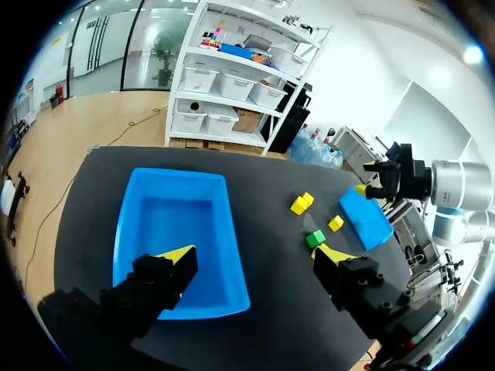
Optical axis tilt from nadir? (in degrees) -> 48°
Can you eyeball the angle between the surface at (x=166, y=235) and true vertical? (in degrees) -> 89°
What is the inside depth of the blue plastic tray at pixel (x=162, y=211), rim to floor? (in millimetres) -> 69 mm
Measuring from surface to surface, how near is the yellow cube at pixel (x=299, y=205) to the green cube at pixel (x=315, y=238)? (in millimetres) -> 64 mm
